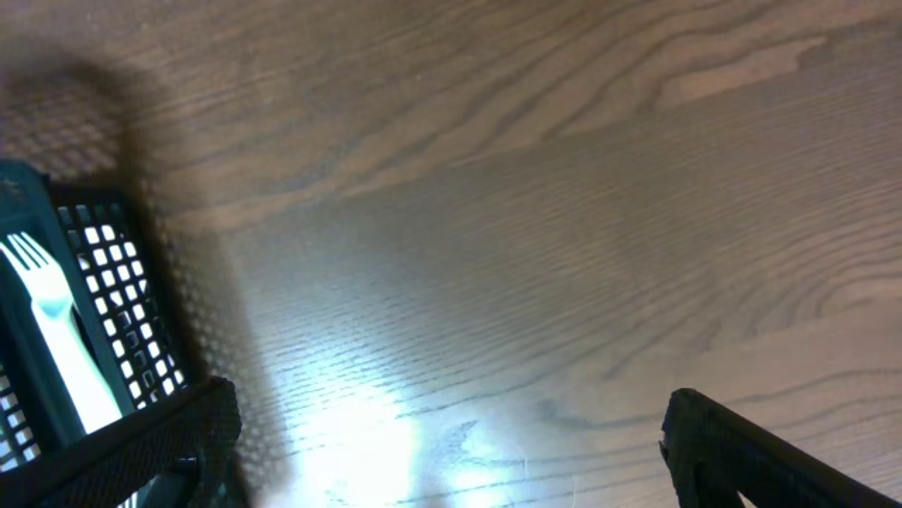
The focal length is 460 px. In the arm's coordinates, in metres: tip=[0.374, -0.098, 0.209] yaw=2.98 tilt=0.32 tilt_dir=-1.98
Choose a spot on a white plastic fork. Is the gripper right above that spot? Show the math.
White plastic fork: at (38, 270)
Spot straight below the gripper: (422, 263)
Error right in the image ≈ -0.239 m
Error up in the image ≈ -0.001 m
Image right, in the arm's axes = (cos(yaw), sin(yaw)) = (cos(2.98), sin(2.98)) = (-0.987, 0.161)
Image up, in the arm's axes = (-sin(yaw), cos(yaw)) = (-0.161, -0.987)
Move = error right * image right + error up * image up = -0.239 * (-0.987, 0.161) + (-0.001) * (-0.161, -0.987) = (0.236, -0.037) m
Goal = tip + move = (0.374, -0.098) + (0.236, -0.037) = (0.610, -0.135) m
Length of the move = sqrt(0.236^2 + (-0.037)^2) = 0.239 m
Lined up (within 0.02 m)? 0.239 >= 0.02, so no
